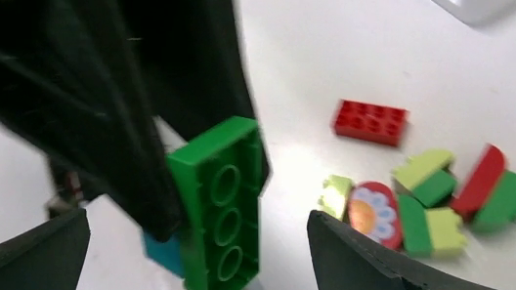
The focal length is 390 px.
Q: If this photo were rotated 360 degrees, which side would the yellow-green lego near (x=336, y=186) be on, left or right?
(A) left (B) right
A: B
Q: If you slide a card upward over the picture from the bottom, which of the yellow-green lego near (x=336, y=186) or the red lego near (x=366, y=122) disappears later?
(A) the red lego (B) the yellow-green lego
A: A
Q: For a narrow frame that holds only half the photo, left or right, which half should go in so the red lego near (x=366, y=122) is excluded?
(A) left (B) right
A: A
